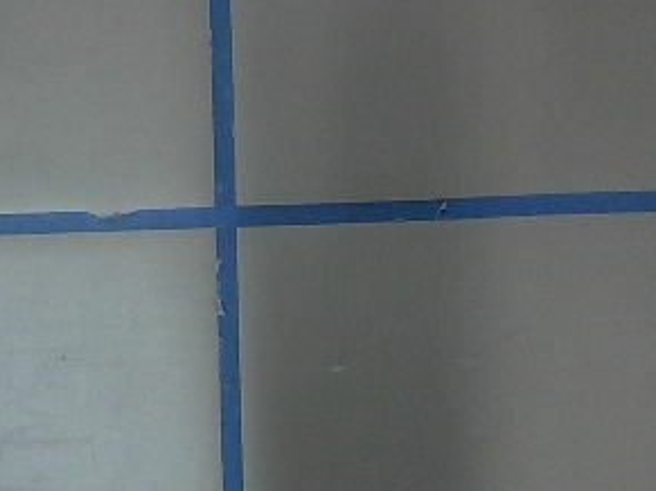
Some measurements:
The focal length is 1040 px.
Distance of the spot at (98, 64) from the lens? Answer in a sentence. From where the picture was taken, the spot at (98, 64) is about 47.4 centimetres away.
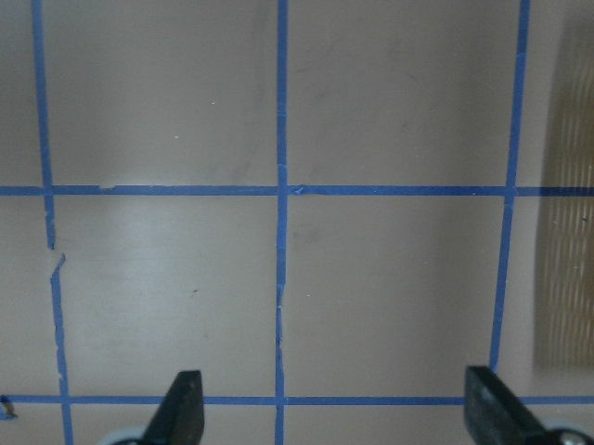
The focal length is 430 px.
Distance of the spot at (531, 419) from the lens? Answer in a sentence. From where the picture was taken, the spot at (531, 419) is about 11.2 centimetres away.
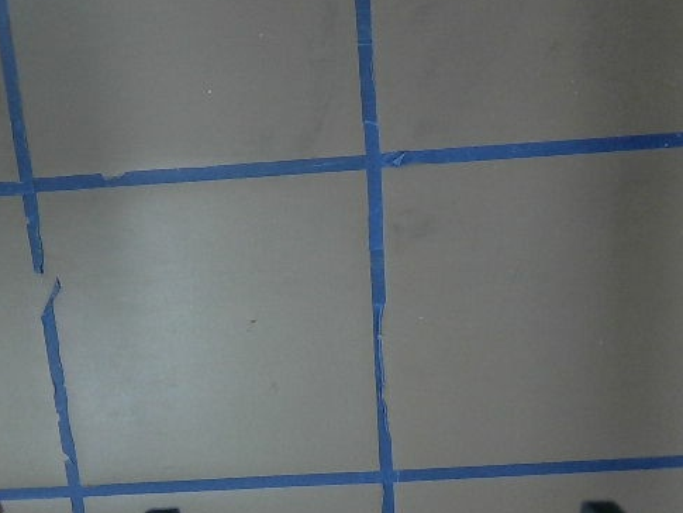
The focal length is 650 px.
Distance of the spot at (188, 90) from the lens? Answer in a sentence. From where the picture was taken, the spot at (188, 90) is about 44.9 centimetres away.
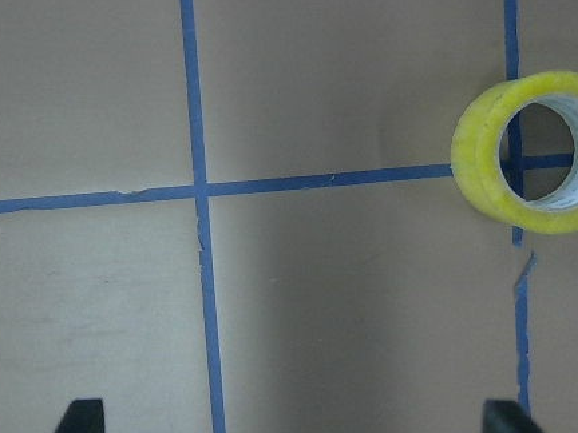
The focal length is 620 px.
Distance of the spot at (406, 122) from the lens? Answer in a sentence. From where the picture was taken, the spot at (406, 122) is about 44.4 centimetres away.
